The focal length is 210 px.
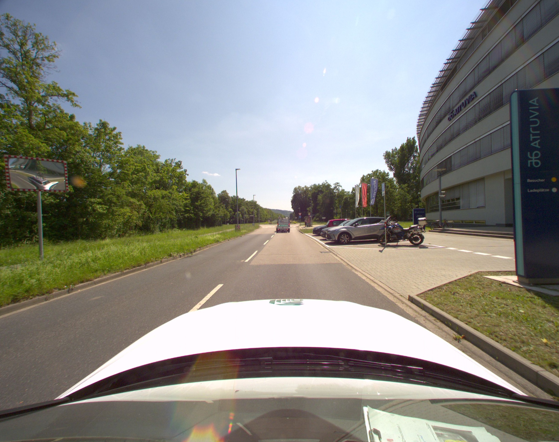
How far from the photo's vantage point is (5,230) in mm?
13759

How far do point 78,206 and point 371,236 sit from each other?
24707mm

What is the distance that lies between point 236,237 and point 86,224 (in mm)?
13502

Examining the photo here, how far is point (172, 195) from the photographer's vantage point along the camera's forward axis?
34682mm

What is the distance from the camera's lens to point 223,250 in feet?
40.0

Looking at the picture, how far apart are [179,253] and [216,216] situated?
39.6m

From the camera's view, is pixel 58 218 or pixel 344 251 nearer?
pixel 344 251

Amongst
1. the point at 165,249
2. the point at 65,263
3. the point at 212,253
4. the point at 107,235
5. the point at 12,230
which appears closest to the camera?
the point at 65,263

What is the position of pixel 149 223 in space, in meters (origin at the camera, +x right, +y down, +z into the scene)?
(-17.78, 0.50, 27.81)

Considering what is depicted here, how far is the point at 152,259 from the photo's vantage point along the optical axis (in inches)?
334

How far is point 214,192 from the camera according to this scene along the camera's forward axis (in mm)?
51407

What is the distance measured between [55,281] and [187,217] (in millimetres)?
35932

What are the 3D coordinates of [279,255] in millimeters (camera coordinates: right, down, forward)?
(-188, 1573, 9266)

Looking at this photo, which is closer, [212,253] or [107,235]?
[212,253]

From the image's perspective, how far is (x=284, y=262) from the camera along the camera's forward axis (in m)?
7.76

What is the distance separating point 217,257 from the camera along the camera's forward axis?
960 centimetres

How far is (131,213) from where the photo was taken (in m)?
24.5

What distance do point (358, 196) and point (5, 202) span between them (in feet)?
131

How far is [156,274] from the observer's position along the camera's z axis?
6749 millimetres

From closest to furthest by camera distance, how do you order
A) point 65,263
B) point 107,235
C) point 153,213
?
point 65,263 < point 107,235 < point 153,213

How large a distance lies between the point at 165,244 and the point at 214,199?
1647 inches

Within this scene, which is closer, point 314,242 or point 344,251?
point 344,251

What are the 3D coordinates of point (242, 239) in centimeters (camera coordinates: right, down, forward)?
(-390, 187, 2016)
